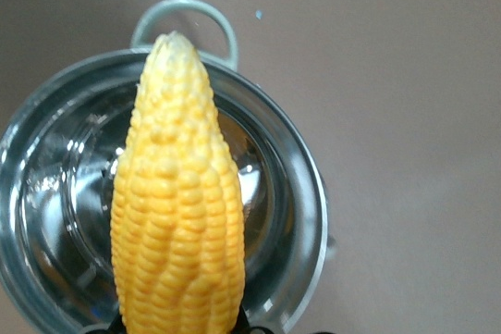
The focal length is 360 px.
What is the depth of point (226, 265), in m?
0.109
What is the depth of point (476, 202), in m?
0.364
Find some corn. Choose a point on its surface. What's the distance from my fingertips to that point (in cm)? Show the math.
Where the fingertips would meet: at (185, 304), depth ≈ 16.4 cm
Corn: at (177, 221), depth ≈ 10.0 cm
Forward = object depth − fingertip depth = 10.0 − 16.4 = -6.4 cm
Right of the fingertips ≈ 0.2 cm
Down from the fingertips ≈ -4.7 cm
Straight-line distance = √(forward² + right² + down²) = √((-6.4)² + 0.2² + (-4.7)²) = 7.9 cm
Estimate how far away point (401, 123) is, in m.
0.355
